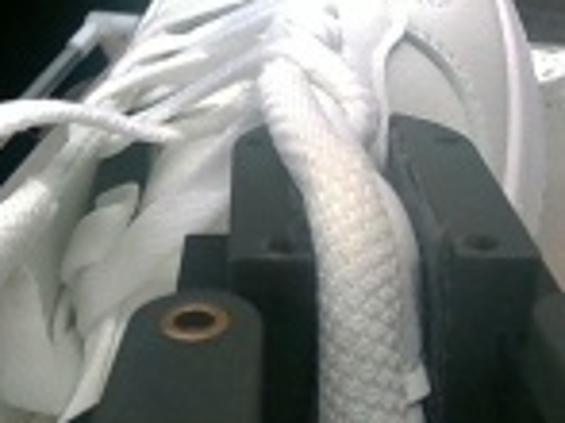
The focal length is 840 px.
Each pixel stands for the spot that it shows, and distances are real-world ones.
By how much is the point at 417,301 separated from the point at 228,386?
27 millimetres

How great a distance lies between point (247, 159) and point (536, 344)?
1.77 inches

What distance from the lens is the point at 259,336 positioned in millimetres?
72

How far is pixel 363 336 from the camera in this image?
0.082 meters

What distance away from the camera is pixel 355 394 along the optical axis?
81 millimetres

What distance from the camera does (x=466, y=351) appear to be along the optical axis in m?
0.080

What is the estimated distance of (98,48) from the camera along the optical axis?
0.430m

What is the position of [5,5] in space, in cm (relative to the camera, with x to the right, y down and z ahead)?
(-42.3, -31.5, 124.8)

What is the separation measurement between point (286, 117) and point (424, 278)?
0.030 metres

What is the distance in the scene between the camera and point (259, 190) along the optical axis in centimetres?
9.4

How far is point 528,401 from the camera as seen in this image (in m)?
0.077

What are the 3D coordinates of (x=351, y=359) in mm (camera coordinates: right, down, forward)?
(7, 14, 82)

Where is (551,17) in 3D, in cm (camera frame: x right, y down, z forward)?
(52.4, -38.0, 160.5)

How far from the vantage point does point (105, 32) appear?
0.427 m

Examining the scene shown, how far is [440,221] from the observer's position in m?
0.084
